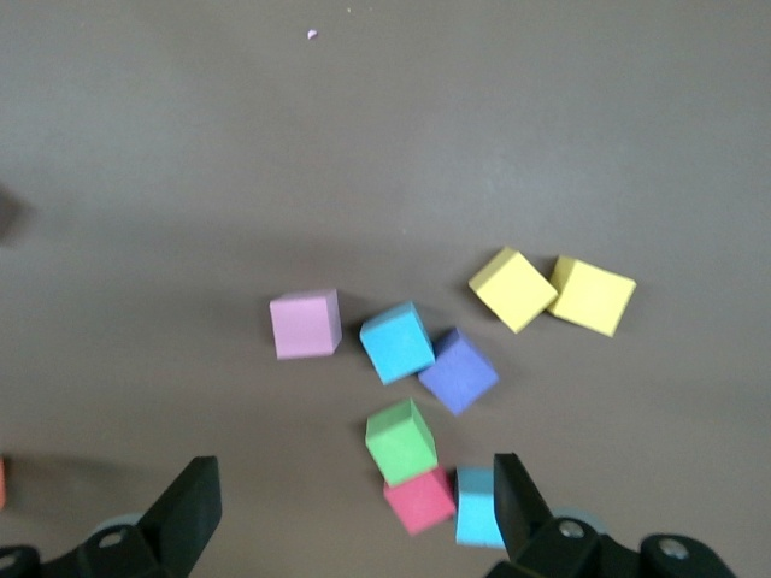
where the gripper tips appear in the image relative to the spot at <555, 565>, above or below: Above
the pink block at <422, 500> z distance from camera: 51.2 cm
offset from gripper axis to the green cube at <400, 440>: Right 2.7 cm; down 13.9 cm
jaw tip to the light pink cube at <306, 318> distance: 32.2 cm
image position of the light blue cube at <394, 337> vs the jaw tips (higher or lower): Higher
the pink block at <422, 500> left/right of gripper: Right
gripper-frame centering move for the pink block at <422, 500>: Right 5.1 cm; down 21.0 cm
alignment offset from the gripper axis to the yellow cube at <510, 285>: Right 13.5 cm; up 2.9 cm
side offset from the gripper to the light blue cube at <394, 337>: Right 2.0 cm
